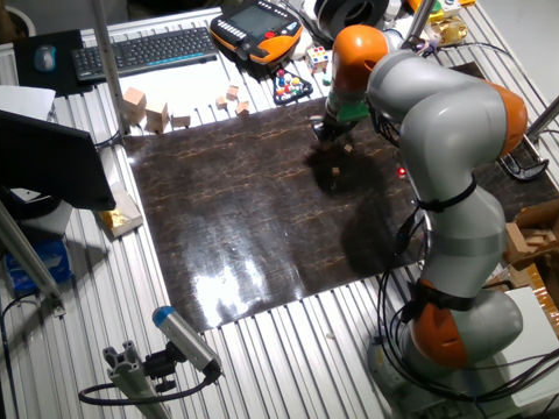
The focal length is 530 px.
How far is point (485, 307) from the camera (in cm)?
98.1
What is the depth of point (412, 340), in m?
0.986
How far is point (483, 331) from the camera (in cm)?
95.0
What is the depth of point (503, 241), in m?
0.928
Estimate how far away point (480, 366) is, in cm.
96.6
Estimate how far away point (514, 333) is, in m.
0.979
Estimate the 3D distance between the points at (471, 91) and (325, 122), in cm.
60.2
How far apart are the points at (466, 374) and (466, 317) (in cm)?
12.1
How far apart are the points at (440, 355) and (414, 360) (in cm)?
5.9
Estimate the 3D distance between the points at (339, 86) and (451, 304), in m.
0.585
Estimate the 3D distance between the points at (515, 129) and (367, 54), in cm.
39.5
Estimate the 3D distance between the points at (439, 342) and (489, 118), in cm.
40.4
